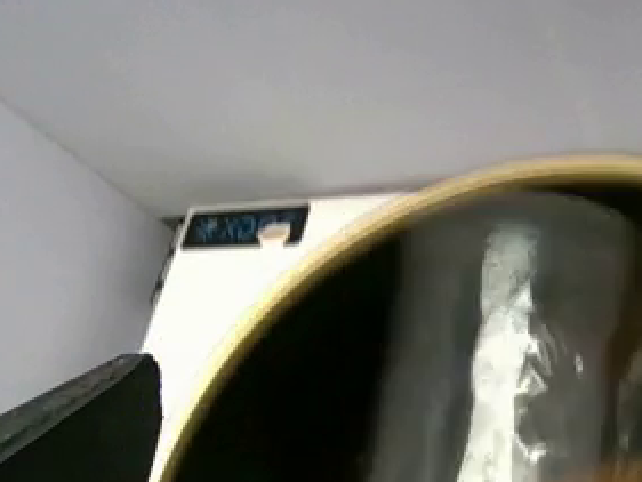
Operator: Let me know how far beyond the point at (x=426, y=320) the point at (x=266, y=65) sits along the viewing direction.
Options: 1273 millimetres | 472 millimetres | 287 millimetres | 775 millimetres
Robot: 287 millimetres
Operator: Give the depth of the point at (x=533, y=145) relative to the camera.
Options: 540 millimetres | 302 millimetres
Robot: 540 millimetres
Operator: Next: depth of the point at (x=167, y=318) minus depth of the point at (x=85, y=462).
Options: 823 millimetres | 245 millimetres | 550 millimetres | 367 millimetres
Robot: 550 millimetres
